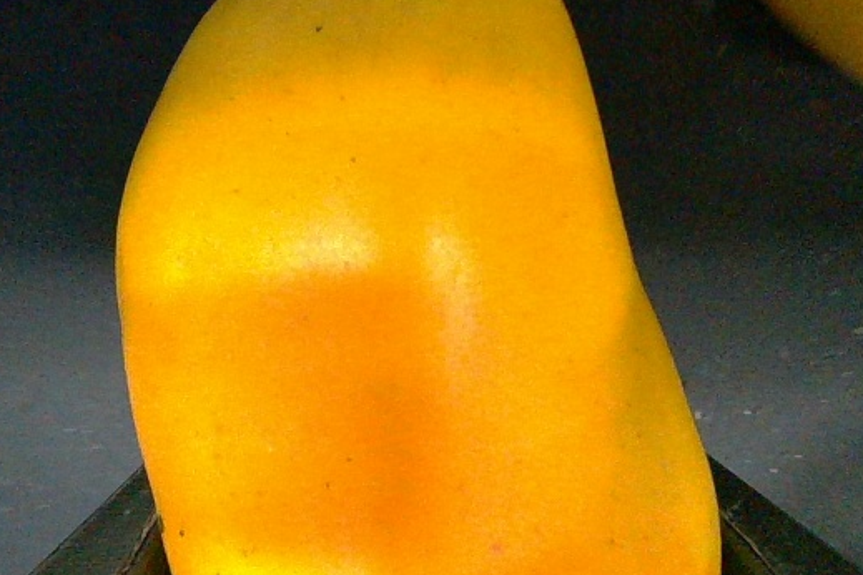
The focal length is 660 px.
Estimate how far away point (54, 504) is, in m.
0.132
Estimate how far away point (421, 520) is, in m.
0.060
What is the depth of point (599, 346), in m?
0.063
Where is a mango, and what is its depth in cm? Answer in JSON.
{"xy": [408, 299], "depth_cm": 6.1}
